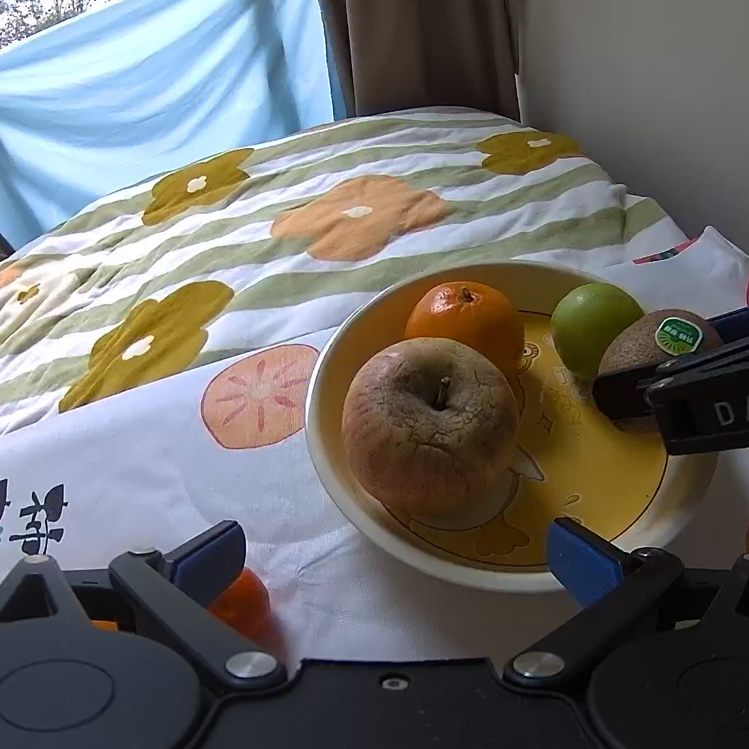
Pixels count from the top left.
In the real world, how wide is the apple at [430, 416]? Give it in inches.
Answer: It's about 2.6in across.
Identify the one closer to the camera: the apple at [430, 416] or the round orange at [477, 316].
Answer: The apple is nearer the lens.
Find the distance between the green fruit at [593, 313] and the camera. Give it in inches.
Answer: The green fruit at [593, 313] sits about 8.7in away.
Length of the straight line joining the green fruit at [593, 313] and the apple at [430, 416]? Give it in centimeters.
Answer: Looks like 10.7cm.
